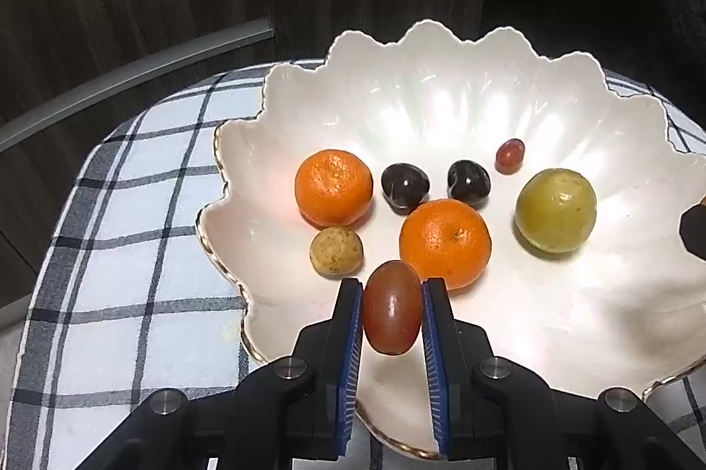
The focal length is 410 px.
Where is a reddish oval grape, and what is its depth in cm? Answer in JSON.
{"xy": [391, 315], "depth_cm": 11.1}
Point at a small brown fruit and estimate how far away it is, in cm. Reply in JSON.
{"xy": [336, 249], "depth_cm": 20.5}
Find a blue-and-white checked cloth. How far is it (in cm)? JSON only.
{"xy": [128, 267], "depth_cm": 21.6}
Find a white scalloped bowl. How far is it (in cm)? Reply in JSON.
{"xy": [597, 120], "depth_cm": 26.8}
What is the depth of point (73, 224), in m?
0.23
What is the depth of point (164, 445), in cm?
5.1
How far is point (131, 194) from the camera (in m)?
0.26
